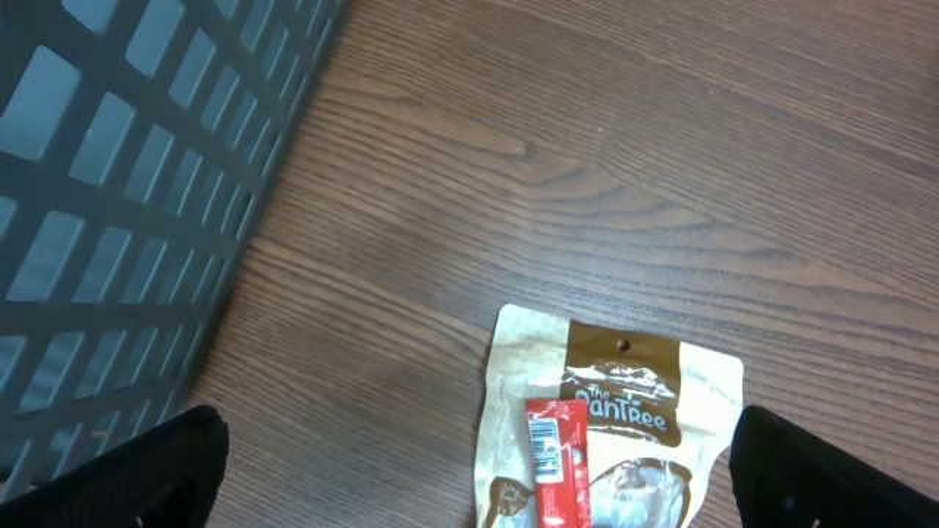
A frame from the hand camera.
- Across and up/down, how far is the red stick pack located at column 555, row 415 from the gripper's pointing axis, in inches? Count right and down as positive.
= +1.8, +4.6
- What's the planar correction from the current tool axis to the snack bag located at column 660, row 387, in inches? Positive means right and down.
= +4.4, +4.5
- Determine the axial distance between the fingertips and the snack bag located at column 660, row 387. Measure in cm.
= 14.7
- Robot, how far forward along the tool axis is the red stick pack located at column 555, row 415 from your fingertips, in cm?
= 12.7
